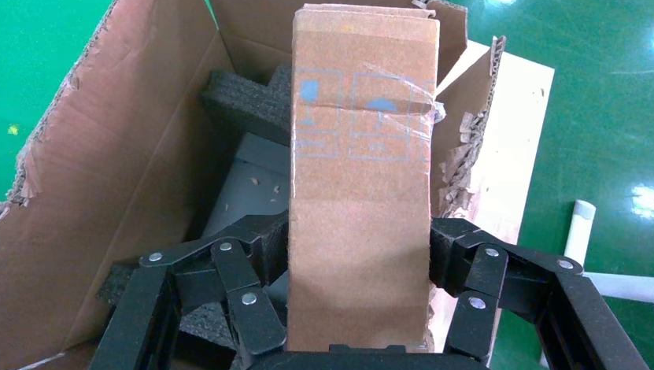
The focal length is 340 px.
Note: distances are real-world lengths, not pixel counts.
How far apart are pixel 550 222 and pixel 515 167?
0.088 meters

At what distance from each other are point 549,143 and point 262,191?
0.402 meters

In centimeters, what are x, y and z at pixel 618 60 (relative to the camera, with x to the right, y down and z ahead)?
(42.7, -18.2, 49.5)

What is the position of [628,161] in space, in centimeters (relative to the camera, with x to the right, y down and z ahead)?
(42.5, -3.3, 47.5)

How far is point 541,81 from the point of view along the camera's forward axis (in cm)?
48.5

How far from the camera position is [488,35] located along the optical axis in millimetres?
489

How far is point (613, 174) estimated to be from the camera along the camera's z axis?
0.472 meters

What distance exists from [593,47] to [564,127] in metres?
0.132

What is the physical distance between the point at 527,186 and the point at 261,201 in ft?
1.180

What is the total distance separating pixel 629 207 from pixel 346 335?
1.762 feet

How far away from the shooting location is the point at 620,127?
48.1cm

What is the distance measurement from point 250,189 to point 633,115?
21.66 inches

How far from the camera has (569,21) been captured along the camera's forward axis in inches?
19.71

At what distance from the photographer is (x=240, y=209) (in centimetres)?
44.7

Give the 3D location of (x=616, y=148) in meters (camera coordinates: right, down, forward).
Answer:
(0.410, -0.052, 0.477)

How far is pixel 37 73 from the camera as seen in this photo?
44.4 cm

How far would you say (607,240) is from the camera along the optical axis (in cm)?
45.9

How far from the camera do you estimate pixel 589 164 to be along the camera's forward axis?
18.62 inches
